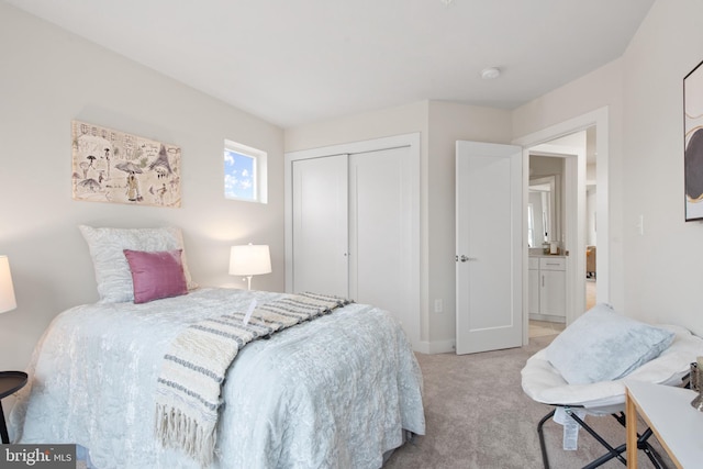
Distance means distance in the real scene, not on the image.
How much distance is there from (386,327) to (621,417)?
1.27m

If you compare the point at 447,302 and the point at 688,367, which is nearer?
the point at 688,367

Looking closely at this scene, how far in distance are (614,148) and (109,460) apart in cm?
355

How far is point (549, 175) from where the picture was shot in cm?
433

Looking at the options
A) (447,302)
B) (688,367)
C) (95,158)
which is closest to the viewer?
(688,367)

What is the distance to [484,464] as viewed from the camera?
160 cm

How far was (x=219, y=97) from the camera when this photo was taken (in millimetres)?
3016

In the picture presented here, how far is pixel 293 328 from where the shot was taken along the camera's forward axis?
4.88 feet

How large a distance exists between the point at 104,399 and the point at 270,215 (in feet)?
8.12

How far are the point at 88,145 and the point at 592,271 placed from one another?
949 centimetres

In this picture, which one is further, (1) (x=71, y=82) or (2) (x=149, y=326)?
(1) (x=71, y=82)

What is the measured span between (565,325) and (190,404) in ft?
14.3

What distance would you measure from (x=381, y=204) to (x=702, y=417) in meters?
2.75

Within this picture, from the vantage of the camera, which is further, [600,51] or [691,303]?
[600,51]

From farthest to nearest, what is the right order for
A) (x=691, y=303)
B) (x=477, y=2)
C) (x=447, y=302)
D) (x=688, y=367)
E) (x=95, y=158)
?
(x=447, y=302) → (x=95, y=158) → (x=477, y=2) → (x=691, y=303) → (x=688, y=367)

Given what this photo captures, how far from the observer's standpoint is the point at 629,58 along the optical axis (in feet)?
7.07

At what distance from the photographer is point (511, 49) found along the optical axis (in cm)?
227

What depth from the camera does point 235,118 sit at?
325cm

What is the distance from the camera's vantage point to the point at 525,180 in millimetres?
3301

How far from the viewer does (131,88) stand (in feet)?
7.74

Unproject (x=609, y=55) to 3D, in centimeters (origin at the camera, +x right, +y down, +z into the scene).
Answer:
(187, -130, 231)

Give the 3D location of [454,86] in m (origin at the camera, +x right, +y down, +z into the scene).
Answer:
(0.91, -1.32, 2.83)

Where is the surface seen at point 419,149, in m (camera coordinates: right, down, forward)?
(0.67, -0.84, 3.17)
